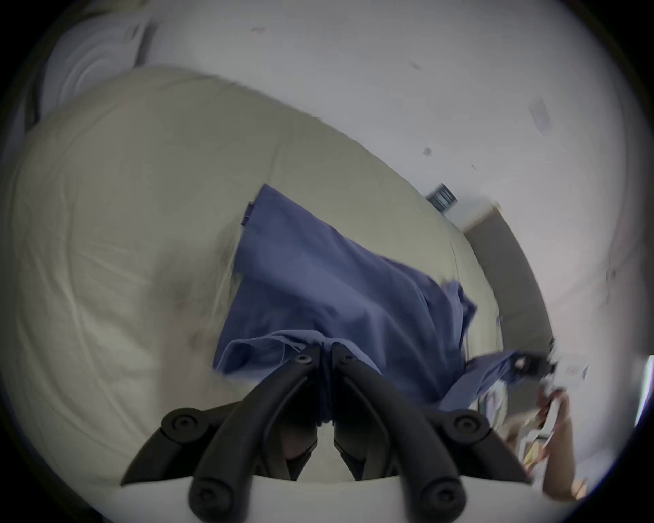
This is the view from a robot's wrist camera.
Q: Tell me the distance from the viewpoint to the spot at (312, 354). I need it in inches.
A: 3.6in.
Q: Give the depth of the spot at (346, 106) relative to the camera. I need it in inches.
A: 26.3in.
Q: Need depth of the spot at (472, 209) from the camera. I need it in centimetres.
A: 102.9cm.
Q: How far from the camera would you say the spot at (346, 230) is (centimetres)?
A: 34.1cm.
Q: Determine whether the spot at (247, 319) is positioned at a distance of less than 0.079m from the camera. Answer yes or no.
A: No.
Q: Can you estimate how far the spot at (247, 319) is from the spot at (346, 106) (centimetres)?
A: 90.3cm.
